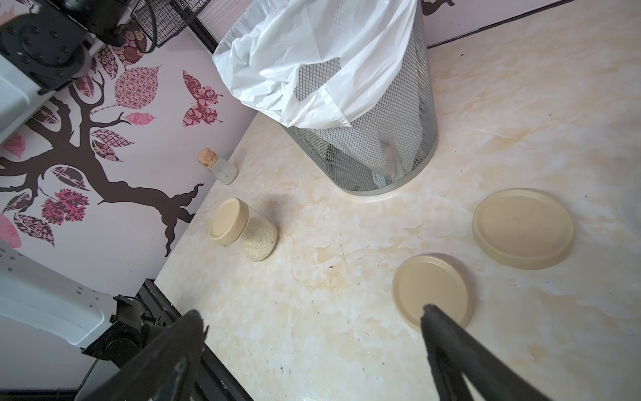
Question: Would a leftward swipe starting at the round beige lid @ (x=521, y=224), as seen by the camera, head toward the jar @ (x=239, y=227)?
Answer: Yes.

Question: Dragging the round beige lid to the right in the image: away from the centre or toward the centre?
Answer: Away from the centre.

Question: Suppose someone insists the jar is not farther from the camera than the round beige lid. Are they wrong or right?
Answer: Wrong.

